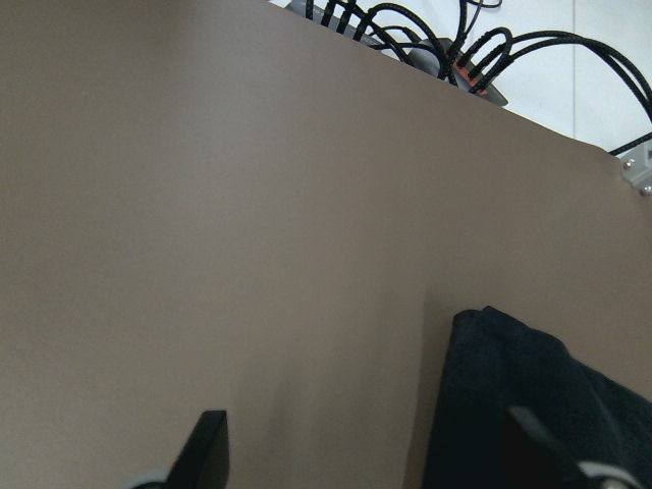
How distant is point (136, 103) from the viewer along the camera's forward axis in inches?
9.81

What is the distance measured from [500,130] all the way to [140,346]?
0.868ft

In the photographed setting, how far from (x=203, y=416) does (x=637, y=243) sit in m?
0.319

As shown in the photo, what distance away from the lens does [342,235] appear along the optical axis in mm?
257

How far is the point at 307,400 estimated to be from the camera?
217mm

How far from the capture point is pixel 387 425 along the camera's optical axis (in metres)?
0.224

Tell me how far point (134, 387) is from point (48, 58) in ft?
0.572

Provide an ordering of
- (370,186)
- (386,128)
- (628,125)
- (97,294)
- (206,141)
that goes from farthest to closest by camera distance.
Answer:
(628,125) → (386,128) → (370,186) → (206,141) → (97,294)

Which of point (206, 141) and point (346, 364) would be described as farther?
point (206, 141)

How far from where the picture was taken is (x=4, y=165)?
0.216 meters

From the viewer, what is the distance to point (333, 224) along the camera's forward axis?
258 mm

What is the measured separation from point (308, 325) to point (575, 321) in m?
0.166

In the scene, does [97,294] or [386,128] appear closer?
[97,294]

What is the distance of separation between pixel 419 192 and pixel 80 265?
185mm

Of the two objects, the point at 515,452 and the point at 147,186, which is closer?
the point at 515,452

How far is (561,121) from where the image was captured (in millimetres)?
426

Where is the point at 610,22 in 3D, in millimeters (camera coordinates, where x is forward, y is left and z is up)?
(530, -320, 253)

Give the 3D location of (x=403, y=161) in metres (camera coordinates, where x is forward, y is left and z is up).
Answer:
(0.290, -0.047, 0.053)

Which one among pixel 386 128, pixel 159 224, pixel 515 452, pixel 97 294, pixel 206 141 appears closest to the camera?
pixel 515 452

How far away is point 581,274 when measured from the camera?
0.299m

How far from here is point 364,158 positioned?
0.924 ft

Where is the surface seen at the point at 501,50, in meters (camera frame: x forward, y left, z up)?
(0.379, -0.140, 0.158)

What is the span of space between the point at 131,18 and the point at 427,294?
8.94 inches
